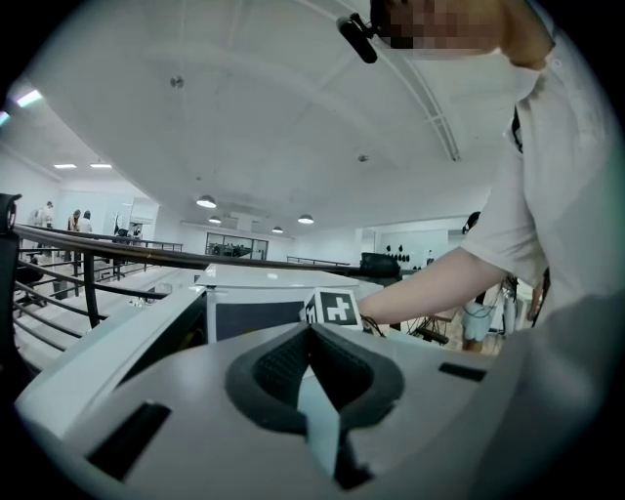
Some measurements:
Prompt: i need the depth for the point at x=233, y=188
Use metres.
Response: Approx. 4.77 m.

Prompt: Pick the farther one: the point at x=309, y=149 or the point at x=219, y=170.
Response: The point at x=219, y=170.

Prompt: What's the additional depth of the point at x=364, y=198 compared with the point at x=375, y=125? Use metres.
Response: Approx. 2.15 m.

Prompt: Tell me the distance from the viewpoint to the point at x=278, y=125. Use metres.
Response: Approx. 2.46 m.

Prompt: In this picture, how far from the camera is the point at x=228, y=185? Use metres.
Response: Approx. 4.50 m.

